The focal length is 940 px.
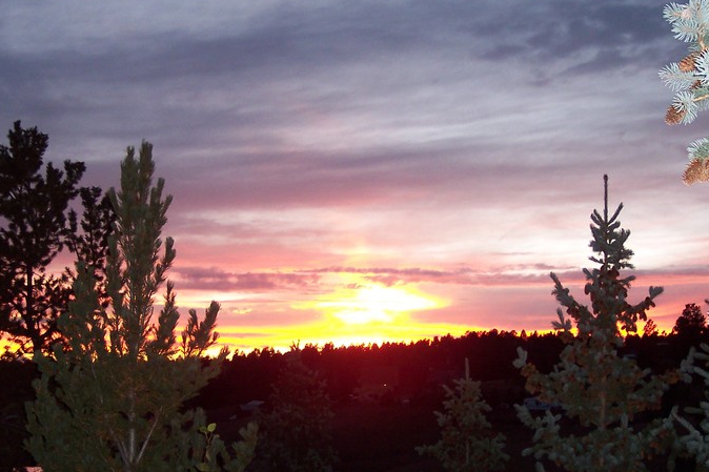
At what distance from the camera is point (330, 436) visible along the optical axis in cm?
2156

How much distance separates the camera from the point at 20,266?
88.7 ft

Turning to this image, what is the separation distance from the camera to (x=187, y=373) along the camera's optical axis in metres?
8.77

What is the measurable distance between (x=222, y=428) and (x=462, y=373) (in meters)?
17.2

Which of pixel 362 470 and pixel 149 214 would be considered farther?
pixel 362 470

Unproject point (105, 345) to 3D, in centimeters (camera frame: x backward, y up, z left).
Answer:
(-879, -103, 234)

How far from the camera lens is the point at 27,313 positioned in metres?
26.0

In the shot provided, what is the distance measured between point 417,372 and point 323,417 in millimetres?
56868

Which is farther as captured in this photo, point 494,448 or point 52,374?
point 494,448

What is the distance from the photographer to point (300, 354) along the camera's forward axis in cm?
2235

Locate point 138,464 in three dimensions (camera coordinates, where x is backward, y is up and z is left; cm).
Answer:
(-870, -213, 202)

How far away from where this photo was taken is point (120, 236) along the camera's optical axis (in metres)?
9.06

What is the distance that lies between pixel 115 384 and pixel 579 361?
614cm

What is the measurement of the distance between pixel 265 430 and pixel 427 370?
181ft

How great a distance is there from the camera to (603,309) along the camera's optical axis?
11.9m

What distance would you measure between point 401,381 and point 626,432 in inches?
2651

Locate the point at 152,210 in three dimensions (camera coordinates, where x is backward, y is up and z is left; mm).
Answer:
(-9022, 240, 1938)

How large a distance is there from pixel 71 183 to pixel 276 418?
12.4 meters

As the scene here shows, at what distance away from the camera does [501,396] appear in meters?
58.6

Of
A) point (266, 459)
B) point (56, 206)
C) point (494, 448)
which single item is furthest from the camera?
point (56, 206)

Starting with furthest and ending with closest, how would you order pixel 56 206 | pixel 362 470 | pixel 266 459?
1. pixel 362 470
2. pixel 56 206
3. pixel 266 459

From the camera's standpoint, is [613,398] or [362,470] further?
[362,470]

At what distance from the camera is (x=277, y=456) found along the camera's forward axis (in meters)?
20.3
